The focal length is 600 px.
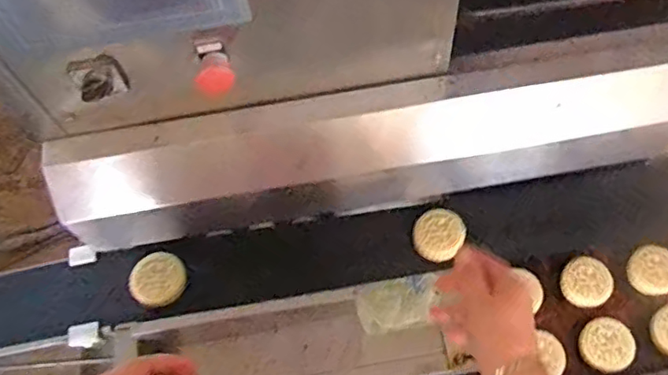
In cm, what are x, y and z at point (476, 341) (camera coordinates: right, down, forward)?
(12.8, 13.9, 54.2)

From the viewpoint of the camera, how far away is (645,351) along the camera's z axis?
840 mm

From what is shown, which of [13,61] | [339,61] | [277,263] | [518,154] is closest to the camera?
[13,61]

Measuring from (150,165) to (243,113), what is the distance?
0.128 m

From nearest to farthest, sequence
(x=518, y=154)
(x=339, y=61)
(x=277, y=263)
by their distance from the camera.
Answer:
(x=339, y=61)
(x=518, y=154)
(x=277, y=263)

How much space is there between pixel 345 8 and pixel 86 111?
0.316 m

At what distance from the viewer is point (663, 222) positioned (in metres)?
0.884

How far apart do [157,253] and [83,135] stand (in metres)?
0.215

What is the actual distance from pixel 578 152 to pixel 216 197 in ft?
1.605

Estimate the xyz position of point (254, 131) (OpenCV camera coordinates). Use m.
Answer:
(-0.097, -0.069, 0.745)

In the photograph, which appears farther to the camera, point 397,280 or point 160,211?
point 397,280

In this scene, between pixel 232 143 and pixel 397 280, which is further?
pixel 397 280

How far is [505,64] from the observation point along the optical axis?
2.374 ft

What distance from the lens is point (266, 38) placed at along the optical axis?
2.212 feet

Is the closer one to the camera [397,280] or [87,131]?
[87,131]

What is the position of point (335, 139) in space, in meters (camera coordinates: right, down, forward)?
(0.002, -0.060, 0.753)

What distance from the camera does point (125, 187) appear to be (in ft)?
2.431

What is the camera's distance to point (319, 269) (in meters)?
0.899

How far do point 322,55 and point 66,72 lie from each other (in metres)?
0.270

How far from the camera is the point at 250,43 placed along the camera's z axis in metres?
0.676

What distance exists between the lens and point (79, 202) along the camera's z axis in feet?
2.395

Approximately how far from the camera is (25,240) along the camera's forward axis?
1665 millimetres

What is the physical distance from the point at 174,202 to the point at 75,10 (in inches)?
10.80
